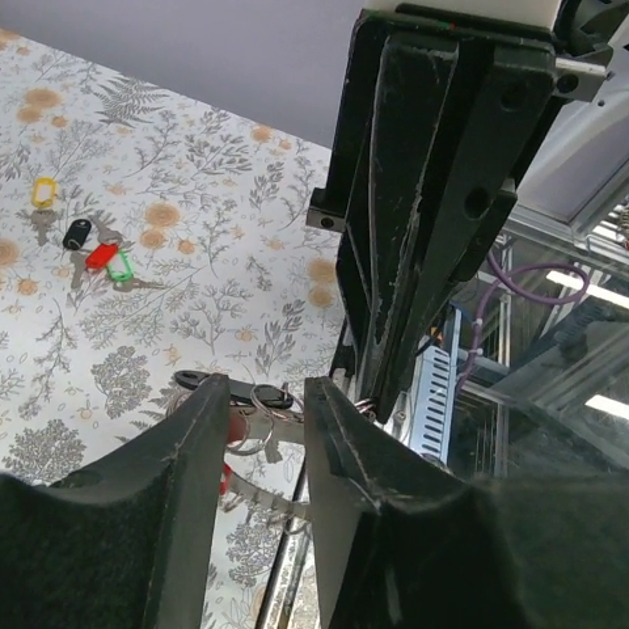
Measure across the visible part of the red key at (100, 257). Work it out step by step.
Physical size ≈ 3.9 cm
Edges: (90, 268), (114, 243)
Apparent size = √((114 - 90)² + (268 - 243)²) = 35 px
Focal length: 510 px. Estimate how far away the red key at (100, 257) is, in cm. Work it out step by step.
Depth = focal length · physical size / apparent size = 510 · 3.9 / 35 = 56.8 cm
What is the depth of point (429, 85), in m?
0.150
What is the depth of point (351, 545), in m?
0.060
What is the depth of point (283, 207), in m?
0.656
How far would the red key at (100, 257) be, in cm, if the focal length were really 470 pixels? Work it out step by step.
Depth = focal length · physical size / apparent size = 470 · 3.9 / 35 = 52.4 cm
